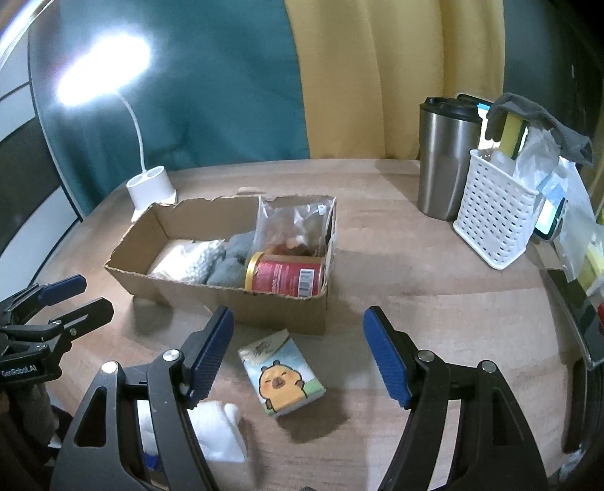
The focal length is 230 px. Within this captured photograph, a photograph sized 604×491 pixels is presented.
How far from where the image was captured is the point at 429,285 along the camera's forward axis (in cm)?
21.7

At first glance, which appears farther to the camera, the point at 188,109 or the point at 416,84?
the point at 188,109

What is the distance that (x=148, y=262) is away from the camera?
0.918 ft

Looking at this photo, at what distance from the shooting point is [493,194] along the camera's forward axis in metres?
0.183

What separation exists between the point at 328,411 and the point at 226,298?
4.75 inches

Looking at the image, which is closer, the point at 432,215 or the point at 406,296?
the point at 406,296

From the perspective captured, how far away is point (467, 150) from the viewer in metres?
0.204

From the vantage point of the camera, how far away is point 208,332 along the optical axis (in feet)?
0.290

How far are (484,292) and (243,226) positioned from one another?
29.3 centimetres

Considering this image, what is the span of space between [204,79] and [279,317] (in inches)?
18.49

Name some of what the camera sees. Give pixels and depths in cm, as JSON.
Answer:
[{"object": "white perforated basket", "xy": [490, 219], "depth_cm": 19.7}, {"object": "steel tumbler", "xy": [445, 158], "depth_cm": 22.8}, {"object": "white sock", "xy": [219, 426], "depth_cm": 11.9}, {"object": "yellow lid", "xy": [251, 270], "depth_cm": 18.5}, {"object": "cartoon animal", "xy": [281, 374], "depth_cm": 15.4}, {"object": "open cardboard box", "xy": [264, 302], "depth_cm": 16.5}]

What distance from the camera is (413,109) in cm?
36.9

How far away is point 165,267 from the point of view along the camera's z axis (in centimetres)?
23.7

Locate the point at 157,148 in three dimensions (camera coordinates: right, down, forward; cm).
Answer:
(-37.7, -26.5, 49.4)

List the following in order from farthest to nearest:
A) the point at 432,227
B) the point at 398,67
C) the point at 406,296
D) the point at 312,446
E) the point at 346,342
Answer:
the point at 398,67, the point at 432,227, the point at 406,296, the point at 346,342, the point at 312,446

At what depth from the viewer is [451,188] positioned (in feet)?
0.815

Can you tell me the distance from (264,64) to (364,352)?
1.553 ft

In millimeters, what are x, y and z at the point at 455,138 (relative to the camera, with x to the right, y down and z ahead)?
(182, -128, 203)
